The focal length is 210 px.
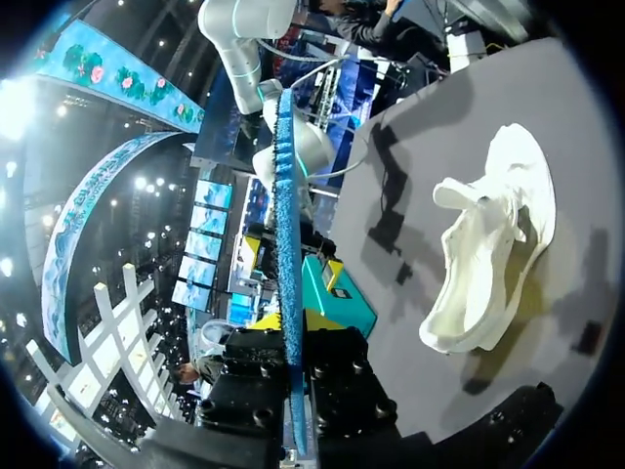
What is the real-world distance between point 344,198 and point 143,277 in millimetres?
6582

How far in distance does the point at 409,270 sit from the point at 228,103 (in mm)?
2533

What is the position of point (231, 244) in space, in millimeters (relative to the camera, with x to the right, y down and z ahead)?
(-2349, 342, 6293)

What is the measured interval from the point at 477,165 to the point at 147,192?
613.1cm

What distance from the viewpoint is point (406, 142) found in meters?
0.474

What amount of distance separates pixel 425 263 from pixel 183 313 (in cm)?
791.4

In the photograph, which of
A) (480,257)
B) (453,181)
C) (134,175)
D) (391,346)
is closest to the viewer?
(453,181)

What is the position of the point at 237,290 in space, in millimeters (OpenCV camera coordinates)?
(-2256, 1880, 6433)

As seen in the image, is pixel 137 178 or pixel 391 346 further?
pixel 137 178

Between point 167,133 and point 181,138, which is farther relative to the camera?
point 181,138

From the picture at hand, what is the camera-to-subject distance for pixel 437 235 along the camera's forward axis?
0.330m

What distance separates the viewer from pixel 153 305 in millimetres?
5322

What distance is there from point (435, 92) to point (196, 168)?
6.801 m

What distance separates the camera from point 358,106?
7.106ft

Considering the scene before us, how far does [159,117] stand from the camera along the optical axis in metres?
3.335

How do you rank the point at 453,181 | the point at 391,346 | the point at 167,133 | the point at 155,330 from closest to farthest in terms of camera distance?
the point at 453,181 < the point at 391,346 < the point at 167,133 < the point at 155,330

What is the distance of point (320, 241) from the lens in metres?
0.312

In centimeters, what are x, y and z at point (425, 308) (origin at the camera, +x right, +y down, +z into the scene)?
(21.7, 13.5, 31.4)

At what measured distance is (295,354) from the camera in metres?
0.064

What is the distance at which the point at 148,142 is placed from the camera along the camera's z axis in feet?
11.455

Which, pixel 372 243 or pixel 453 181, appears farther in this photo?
pixel 372 243

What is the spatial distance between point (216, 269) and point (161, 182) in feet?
10.734

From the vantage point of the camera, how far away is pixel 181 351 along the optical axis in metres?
6.021
